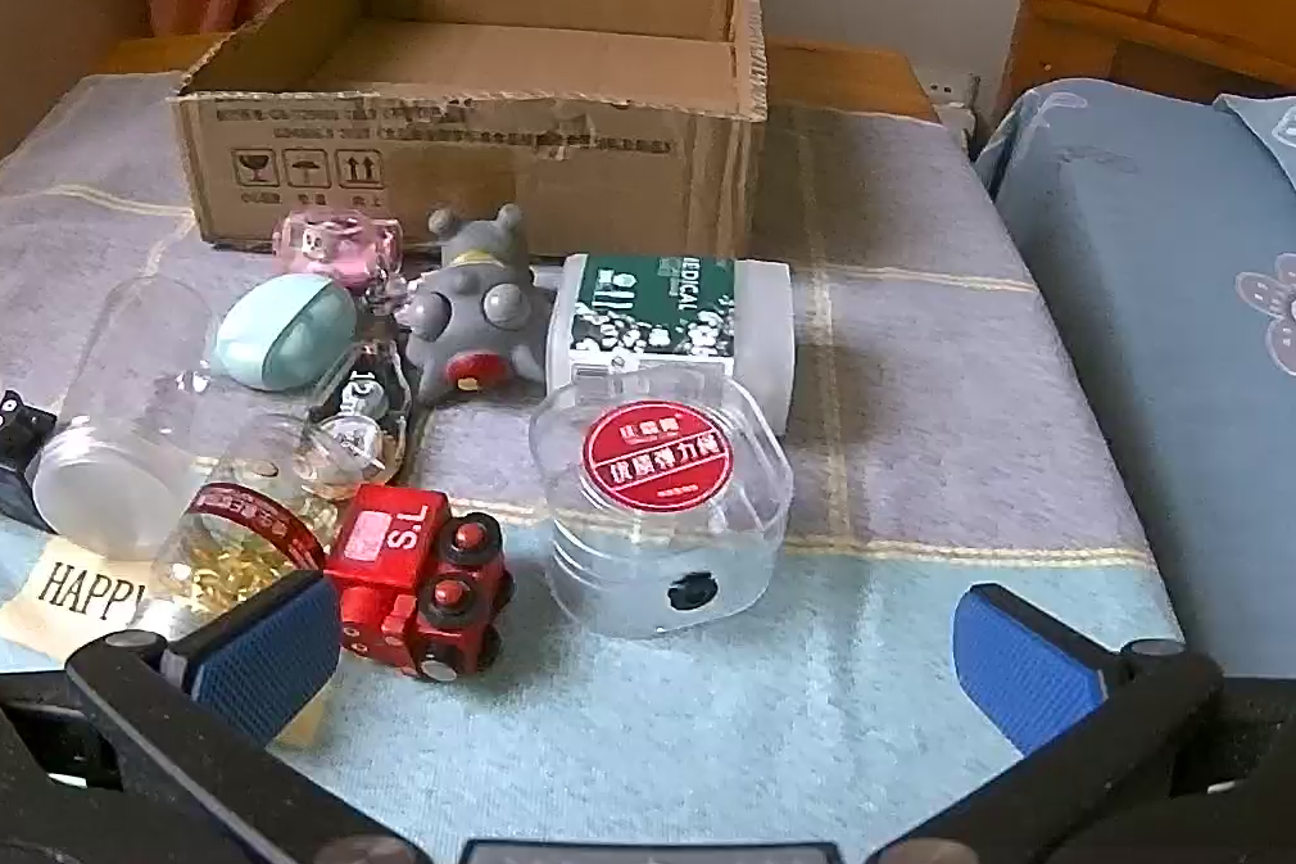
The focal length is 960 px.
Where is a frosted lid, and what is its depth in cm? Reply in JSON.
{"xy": [126, 433], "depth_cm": 27.3}
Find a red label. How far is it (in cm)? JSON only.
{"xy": [657, 456], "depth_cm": 28.2}
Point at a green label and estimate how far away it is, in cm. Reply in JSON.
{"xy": [678, 317], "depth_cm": 32.6}
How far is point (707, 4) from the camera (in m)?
0.572
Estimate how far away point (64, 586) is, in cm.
27.2
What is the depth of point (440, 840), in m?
0.226
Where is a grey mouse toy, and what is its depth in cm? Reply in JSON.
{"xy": [479, 317], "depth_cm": 33.4}
